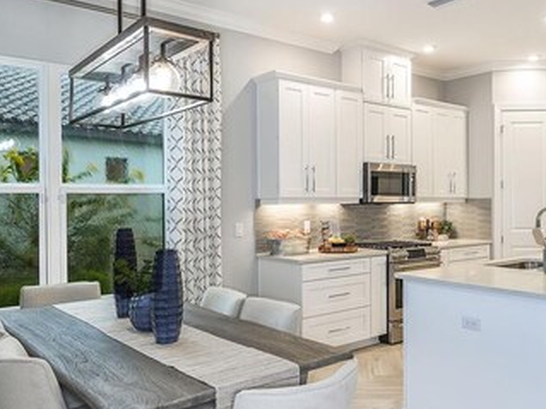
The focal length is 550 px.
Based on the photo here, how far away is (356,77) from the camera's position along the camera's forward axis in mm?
5378

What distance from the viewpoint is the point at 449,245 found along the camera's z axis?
5692mm

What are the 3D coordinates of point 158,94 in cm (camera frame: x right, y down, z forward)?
(-48, -46, 239)

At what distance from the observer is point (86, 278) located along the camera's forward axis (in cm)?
423

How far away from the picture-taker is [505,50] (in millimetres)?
5581

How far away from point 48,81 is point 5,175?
0.71 metres

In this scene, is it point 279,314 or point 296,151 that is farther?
point 296,151

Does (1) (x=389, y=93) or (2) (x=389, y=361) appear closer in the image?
(2) (x=389, y=361)

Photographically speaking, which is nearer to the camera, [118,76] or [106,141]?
[118,76]

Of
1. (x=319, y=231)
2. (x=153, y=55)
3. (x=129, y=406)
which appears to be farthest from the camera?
(x=319, y=231)

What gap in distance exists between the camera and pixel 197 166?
174 inches

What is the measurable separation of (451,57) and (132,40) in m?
4.44

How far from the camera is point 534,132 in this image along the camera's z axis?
6.01 m

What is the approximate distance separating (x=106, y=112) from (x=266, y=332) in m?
1.51

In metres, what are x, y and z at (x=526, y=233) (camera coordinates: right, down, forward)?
(2.86, 0.33, 6.00)

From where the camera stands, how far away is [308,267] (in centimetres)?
458

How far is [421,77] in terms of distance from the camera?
21.3ft

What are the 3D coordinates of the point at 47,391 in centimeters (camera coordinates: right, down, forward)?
(-74, 61, 187)

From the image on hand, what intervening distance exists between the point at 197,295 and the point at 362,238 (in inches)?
82.2

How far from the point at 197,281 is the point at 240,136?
132cm

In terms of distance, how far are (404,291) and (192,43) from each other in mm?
1996

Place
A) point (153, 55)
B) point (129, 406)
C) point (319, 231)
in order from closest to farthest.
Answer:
point (129, 406)
point (153, 55)
point (319, 231)

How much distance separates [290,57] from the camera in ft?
17.1
